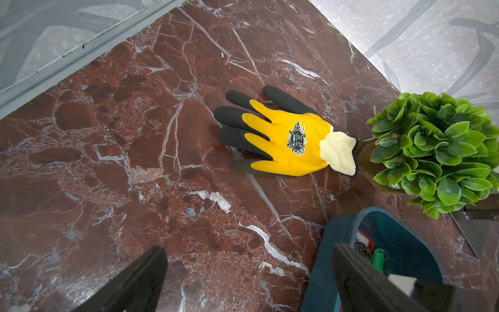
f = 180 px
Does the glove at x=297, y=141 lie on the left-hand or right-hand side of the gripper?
right
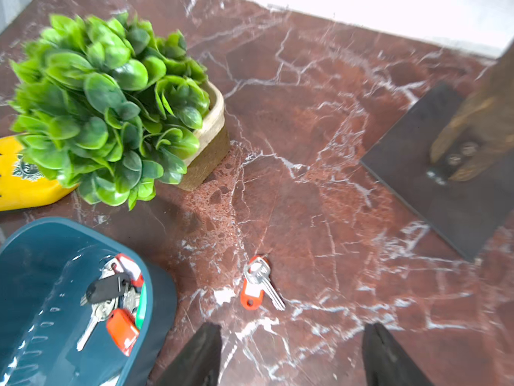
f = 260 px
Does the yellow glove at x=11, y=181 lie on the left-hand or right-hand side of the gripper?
left
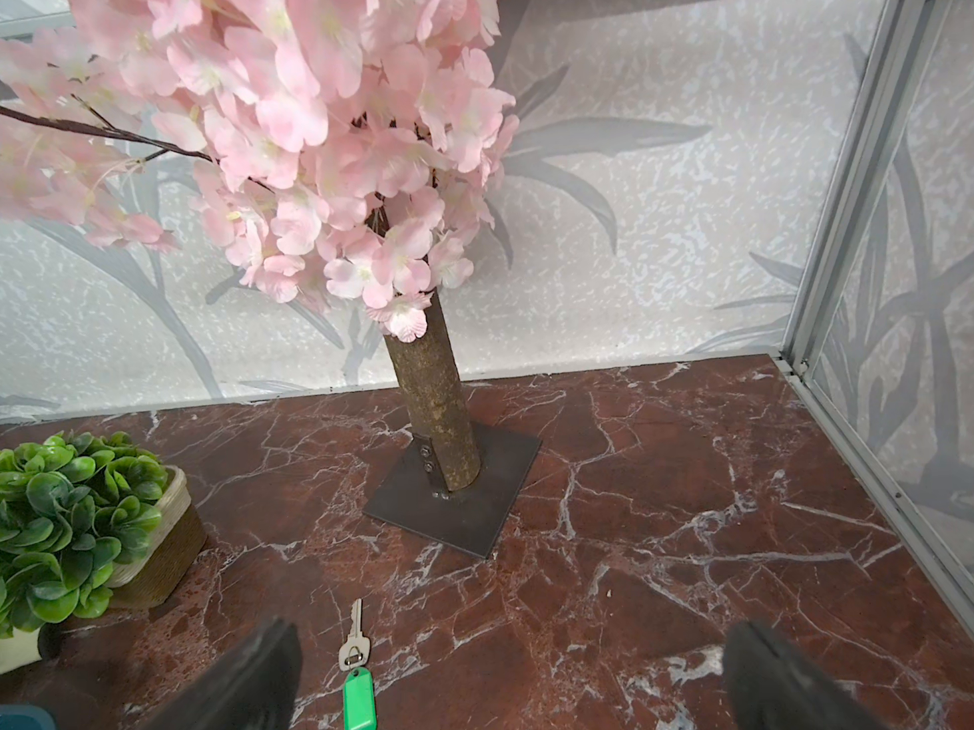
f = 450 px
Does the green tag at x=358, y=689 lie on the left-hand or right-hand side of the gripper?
left
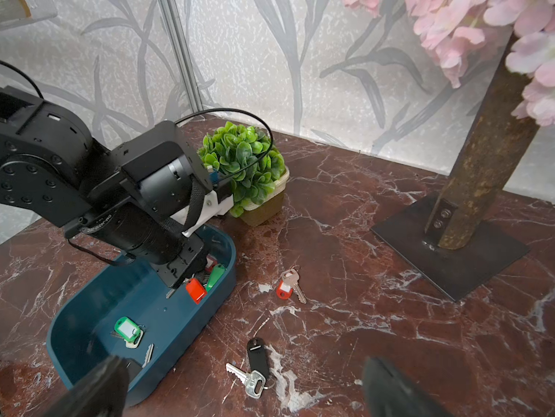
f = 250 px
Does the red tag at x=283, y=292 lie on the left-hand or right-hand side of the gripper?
right
